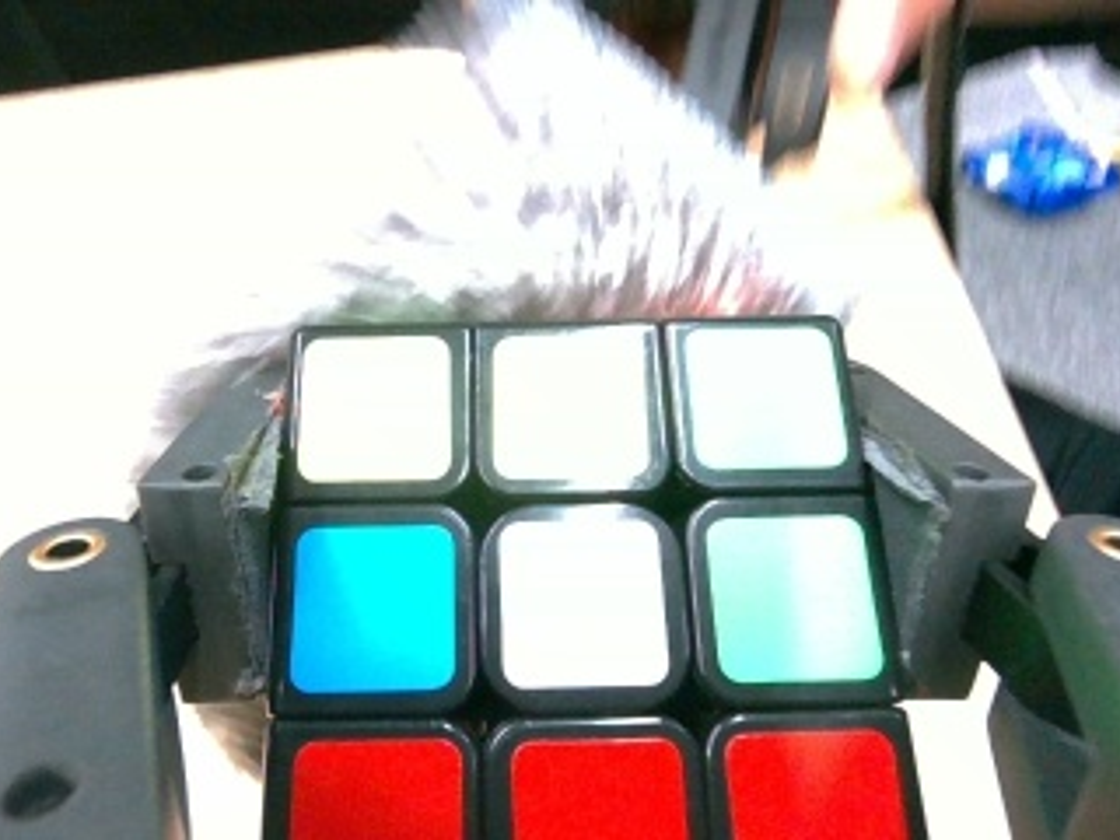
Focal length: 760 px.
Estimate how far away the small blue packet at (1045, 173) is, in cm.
120.7
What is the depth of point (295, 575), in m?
0.08
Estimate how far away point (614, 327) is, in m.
0.09
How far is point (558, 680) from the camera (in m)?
0.08
